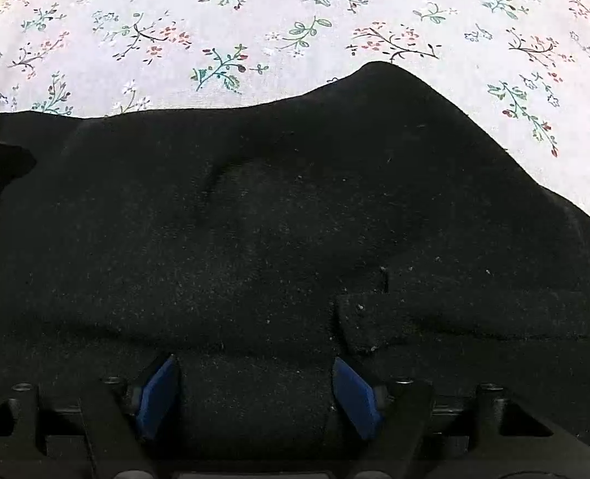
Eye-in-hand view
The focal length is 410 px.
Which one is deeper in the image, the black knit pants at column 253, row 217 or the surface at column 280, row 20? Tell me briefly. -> I'd go with the surface at column 280, row 20.
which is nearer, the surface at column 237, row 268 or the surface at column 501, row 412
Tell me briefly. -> The surface at column 501, row 412 is closer.
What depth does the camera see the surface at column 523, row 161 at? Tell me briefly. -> I'd estimate 19.2 cm.
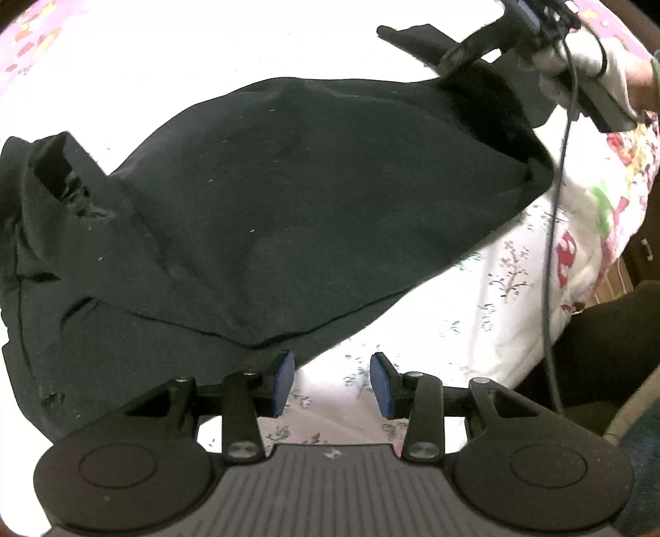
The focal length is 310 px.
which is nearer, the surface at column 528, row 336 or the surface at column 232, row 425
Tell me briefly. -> The surface at column 232, row 425 is closer.
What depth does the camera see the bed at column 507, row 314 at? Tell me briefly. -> I'd estimate 24.6 cm.
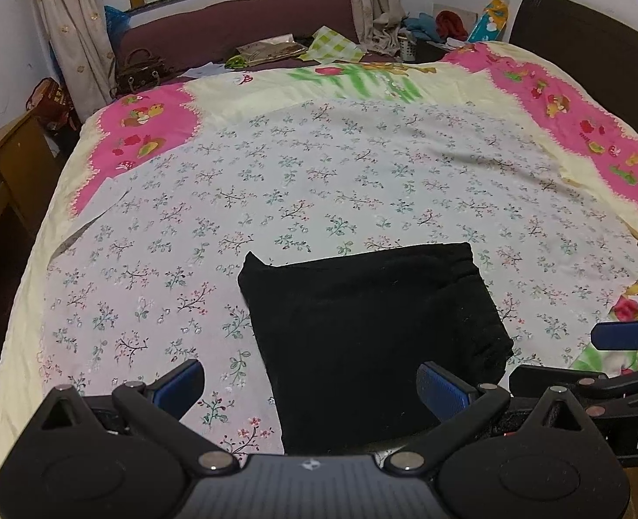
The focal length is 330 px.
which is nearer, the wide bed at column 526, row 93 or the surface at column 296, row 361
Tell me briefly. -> The surface at column 296, row 361 is closer.
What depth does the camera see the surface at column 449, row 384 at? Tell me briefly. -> I'd estimate 10.3 cm.
